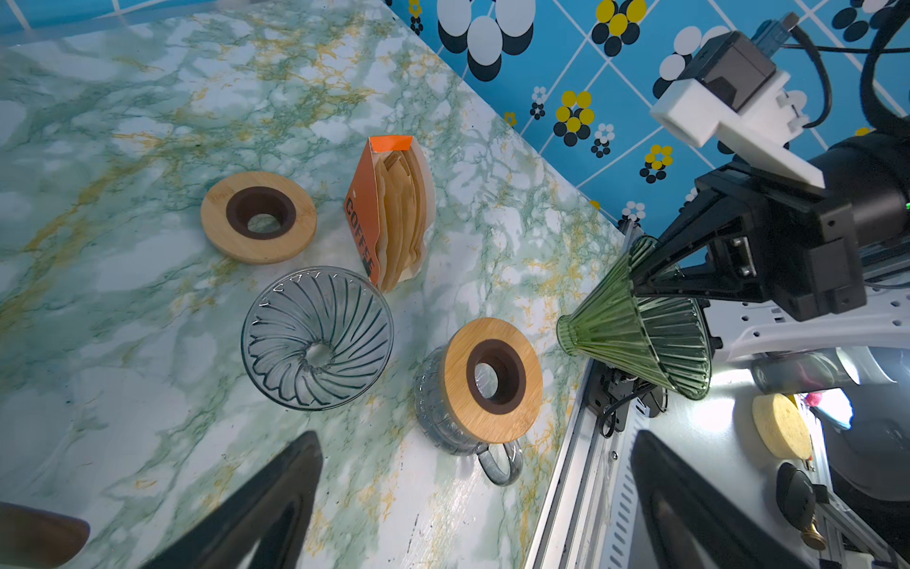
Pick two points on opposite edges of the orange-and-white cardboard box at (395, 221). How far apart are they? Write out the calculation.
Actual span ~ 16.0 cm
Opposite edges: (373, 137), (410, 278)
Span in pixels = sqrt((410 - 373)**2 + (278 - 137)**2) = 146 px
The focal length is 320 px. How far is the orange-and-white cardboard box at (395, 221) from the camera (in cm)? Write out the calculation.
Depth = focal length * actual span / span in pixels = 320 * 16.0 / 146 = 35.1 cm
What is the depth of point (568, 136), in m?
0.66
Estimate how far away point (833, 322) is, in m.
0.33
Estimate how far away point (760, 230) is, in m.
0.18
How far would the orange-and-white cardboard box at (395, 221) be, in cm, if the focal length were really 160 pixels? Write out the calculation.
Depth = focal length * actual span / span in pixels = 160 * 16.0 / 146 = 17.5 cm
